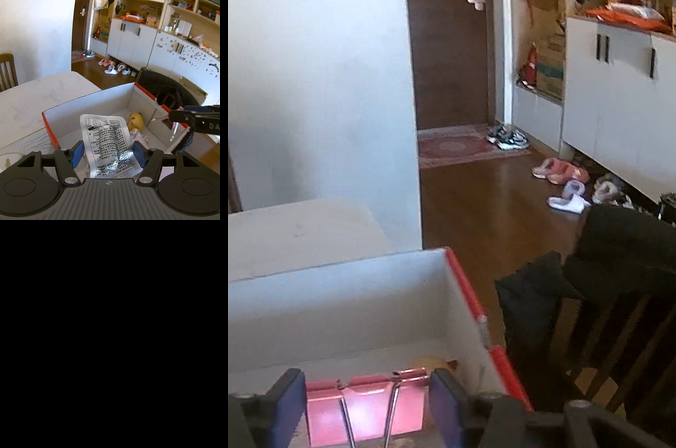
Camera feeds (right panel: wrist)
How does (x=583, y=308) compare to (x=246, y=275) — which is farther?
(x=583, y=308)

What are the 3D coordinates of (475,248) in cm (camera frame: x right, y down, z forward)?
(10.7, 10.9, 188.8)

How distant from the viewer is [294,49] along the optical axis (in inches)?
42.70

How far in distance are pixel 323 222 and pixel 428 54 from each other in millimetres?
2528

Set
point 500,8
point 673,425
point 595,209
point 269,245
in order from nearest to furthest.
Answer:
point 673,425 → point 269,245 → point 595,209 → point 500,8

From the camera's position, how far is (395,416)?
0.455 feet

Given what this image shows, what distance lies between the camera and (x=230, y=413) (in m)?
0.074

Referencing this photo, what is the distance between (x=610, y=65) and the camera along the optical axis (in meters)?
1.971

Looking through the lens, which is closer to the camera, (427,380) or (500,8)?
(427,380)

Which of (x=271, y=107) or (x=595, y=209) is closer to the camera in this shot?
(x=595, y=209)

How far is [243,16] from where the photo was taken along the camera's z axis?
3.198ft

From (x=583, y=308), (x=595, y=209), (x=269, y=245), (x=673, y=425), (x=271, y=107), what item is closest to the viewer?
(x=673, y=425)

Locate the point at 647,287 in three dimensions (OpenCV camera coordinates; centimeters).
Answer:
(27.3, 7.7, 52.3)

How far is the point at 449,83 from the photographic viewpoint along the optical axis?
9.762 ft

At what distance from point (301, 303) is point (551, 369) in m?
0.583

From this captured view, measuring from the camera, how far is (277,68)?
109.3 centimetres

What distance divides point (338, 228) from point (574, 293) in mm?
379

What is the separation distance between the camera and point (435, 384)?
126mm

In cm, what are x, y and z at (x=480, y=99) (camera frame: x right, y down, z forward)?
(24.1, -97.3, 313.9)

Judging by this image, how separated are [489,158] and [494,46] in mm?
910

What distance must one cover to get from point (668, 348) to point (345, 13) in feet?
3.781

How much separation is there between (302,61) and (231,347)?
3.340 ft

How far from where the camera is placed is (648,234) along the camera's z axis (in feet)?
1.764
